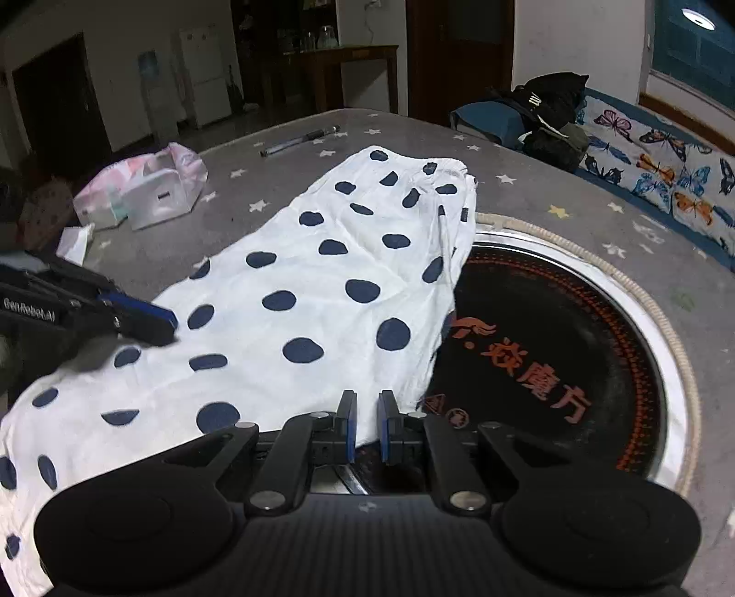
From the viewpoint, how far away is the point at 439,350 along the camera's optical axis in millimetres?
200

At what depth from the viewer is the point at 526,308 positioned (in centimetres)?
21.9

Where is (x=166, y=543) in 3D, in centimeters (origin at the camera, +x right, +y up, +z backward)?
(-3.3, -3.7, -3.9)

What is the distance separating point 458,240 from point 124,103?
480.0 centimetres

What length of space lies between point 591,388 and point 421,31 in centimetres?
265.5

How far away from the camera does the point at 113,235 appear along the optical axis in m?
0.330

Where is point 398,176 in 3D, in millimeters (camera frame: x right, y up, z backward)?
(31, 140, -317)

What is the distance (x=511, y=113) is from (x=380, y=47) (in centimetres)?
147.4

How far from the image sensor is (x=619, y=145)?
1098 mm

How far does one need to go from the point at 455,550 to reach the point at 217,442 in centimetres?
6.4

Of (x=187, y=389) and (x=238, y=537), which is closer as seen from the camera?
(x=238, y=537)

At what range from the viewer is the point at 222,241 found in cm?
28.7

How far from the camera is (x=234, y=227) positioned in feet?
0.996

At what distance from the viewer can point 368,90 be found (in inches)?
96.94

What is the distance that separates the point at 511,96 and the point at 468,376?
153.8 cm

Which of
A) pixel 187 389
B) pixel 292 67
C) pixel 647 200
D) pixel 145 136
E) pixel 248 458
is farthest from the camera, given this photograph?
pixel 145 136

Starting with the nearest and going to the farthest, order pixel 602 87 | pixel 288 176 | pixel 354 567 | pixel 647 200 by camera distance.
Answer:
pixel 354 567 < pixel 288 176 < pixel 647 200 < pixel 602 87

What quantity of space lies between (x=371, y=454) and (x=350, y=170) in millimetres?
278

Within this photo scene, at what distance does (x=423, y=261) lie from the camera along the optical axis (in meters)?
0.236

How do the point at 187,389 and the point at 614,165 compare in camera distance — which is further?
the point at 614,165

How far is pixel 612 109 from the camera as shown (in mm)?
1102

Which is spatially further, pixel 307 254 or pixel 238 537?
pixel 307 254

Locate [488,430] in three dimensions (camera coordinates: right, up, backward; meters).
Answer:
(0.032, -0.030, -0.083)
